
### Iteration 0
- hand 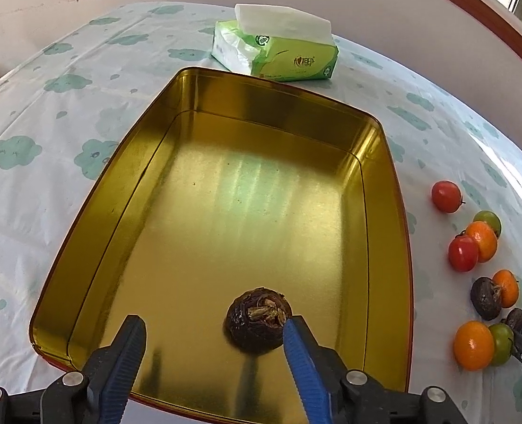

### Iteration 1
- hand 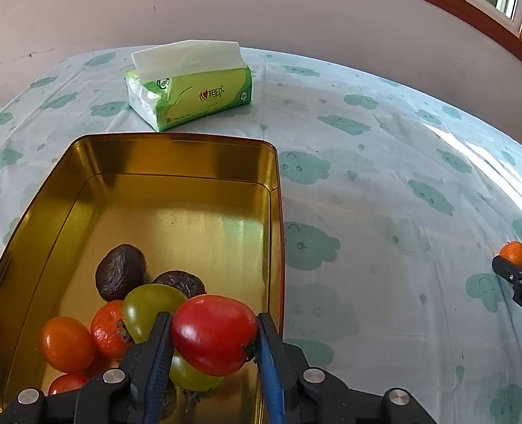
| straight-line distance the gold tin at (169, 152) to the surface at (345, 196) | 6.5 inches. |
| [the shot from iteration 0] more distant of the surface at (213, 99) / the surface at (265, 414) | The surface at (213, 99). |
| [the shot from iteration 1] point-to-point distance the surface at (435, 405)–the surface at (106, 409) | 8.6 inches. |
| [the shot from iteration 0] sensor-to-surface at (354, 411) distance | 2.5 inches. |
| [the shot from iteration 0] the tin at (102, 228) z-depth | 5.9 inches. |
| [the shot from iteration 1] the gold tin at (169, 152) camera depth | 9.3 inches. |
